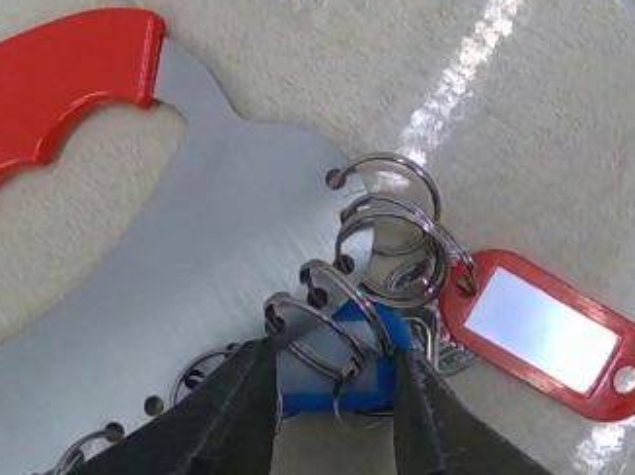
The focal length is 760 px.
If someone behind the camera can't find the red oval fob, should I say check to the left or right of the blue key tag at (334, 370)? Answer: right
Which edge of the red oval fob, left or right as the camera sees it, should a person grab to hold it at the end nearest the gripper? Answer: left
